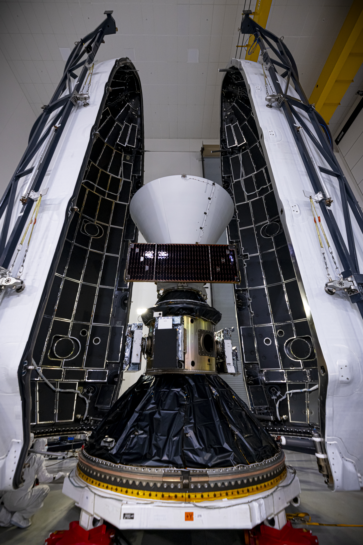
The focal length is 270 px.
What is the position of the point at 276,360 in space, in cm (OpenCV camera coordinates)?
(161, 150, 457)

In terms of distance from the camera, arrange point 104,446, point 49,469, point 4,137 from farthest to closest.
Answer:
point 4,137 → point 49,469 → point 104,446

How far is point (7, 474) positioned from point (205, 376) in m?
2.12

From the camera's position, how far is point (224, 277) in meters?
4.02

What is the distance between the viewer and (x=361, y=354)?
2.46 metres

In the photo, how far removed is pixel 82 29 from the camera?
7000 millimetres

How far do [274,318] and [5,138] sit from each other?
7.17 m

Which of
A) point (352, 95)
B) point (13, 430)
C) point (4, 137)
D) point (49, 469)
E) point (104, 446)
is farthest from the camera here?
point (352, 95)

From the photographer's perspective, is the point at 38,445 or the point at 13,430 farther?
the point at 38,445

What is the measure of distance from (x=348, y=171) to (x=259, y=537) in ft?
27.7

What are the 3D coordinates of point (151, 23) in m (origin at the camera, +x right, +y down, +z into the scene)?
(-0.78, -6.39, 6.89)

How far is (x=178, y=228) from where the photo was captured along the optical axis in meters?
4.37

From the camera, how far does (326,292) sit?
271 centimetres

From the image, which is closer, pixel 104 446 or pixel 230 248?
pixel 104 446

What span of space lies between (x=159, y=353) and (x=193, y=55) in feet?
27.0

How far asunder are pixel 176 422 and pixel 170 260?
7.15 ft

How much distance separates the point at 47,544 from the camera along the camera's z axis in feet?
7.32

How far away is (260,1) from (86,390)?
29.6 feet

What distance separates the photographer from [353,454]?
7.50 ft

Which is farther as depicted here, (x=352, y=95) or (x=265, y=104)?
(x=352, y=95)

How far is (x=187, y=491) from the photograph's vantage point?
2133 millimetres

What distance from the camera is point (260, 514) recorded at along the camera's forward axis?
81.4 inches

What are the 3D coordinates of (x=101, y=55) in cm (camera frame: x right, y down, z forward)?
(-228, -619, 765)
